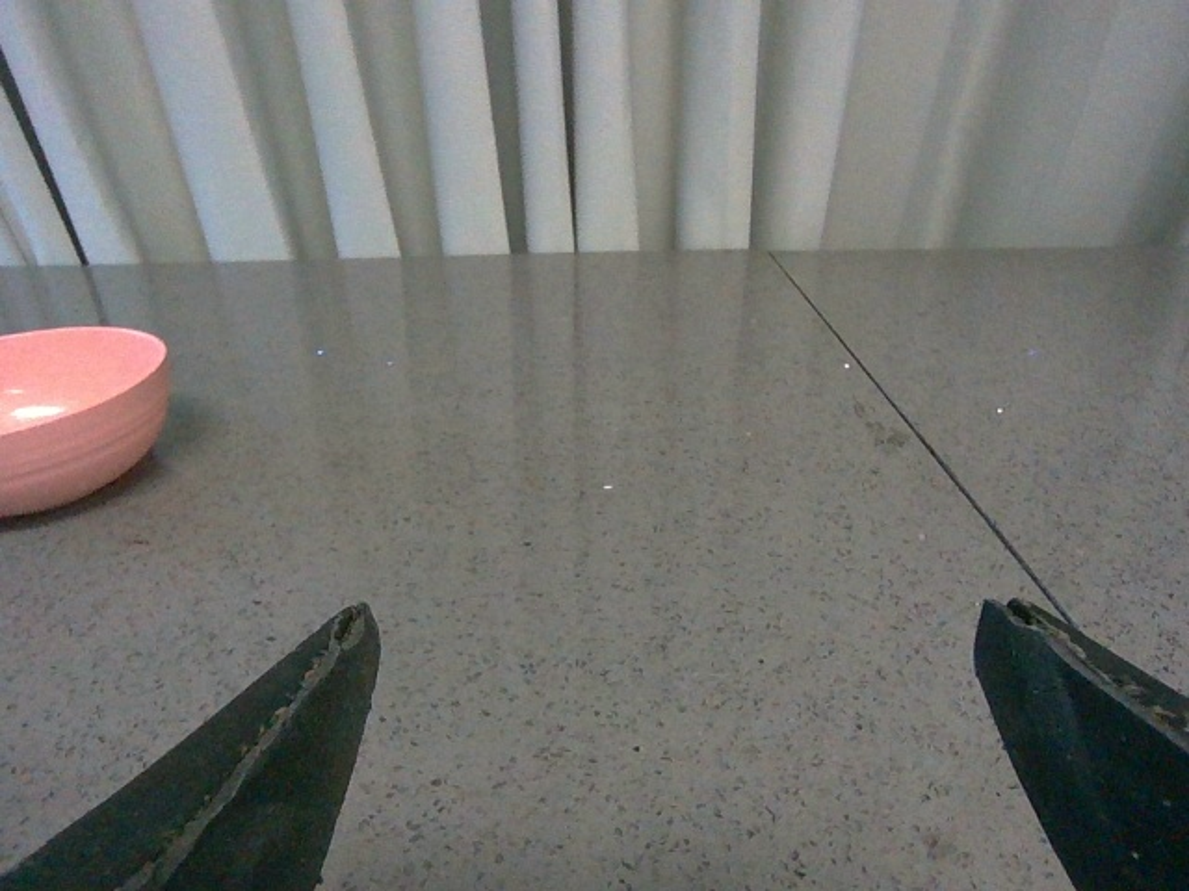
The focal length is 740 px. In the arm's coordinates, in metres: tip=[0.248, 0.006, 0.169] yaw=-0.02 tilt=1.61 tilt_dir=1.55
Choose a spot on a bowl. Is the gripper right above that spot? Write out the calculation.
Bowl: pixel (75, 414)
Where the gripper would land: below the picture
Gap right in the picture ≈ -0.230 m
Gap up in the picture ≈ 0.200 m
Picture right, in the arm's axes = (cos(yaw), sin(yaw)) = (cos(-0.02), sin(-0.02)) = (1.000, -0.020)
Picture up, in the arm's axes = (-sin(yaw), cos(yaw)) = (0.020, 1.000)
Move = gap right × picture right + gap up × picture up = -0.230 × (1.000, -0.020) + 0.200 × (0.020, 1.000) = (-0.226, 0.205) m
New position = tip + move = (0.248, 0.006) + (-0.226, 0.205) = (0.022, 0.211) m
Length of the move = √((-0.226)² + 0.205²) = 0.305 m
Lined up (within 0.02 m)? 0.305 ≥ 0.02, so no
